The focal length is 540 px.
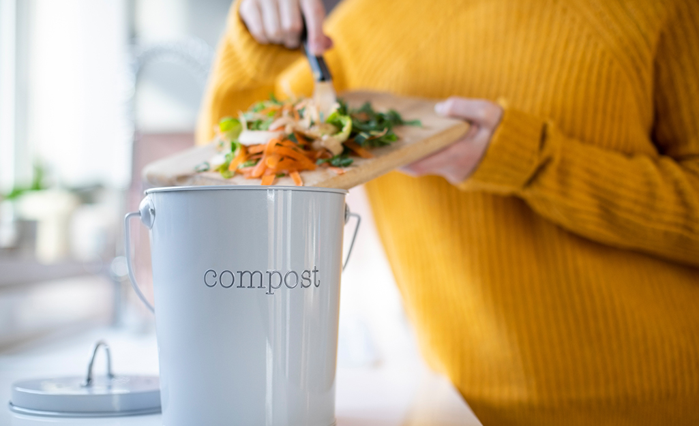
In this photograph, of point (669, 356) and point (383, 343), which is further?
point (383, 343)

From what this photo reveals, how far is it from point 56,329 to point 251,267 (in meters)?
1.00

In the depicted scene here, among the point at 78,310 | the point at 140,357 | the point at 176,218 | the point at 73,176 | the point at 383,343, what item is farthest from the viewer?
the point at 73,176

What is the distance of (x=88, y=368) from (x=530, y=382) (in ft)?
2.00

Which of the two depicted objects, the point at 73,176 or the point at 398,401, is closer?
the point at 398,401

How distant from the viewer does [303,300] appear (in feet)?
1.30

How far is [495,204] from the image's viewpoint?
0.84 m

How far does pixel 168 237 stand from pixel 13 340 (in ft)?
2.69

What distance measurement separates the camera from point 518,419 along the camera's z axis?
82 centimetres

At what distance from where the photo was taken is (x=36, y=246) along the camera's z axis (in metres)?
1.61

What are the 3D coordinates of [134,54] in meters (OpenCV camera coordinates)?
(-0.57, -0.42, 1.42)

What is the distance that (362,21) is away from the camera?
39.5 inches

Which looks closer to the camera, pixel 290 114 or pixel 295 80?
pixel 290 114

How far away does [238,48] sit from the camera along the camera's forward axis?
32.6 inches

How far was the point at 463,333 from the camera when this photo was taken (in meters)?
0.87

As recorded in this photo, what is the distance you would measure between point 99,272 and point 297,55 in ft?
3.27

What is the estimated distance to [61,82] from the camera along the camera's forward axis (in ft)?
8.20

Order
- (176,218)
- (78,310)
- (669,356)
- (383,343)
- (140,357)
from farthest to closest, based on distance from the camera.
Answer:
(78,310) → (383,343) → (140,357) → (669,356) → (176,218)

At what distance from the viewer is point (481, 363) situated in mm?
855

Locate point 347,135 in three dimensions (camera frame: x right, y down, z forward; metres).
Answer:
(0.00, -0.08, 0.56)

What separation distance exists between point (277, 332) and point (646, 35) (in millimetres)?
707

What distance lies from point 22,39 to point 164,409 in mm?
2249

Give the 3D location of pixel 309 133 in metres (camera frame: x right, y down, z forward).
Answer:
(-0.04, -0.08, 0.55)
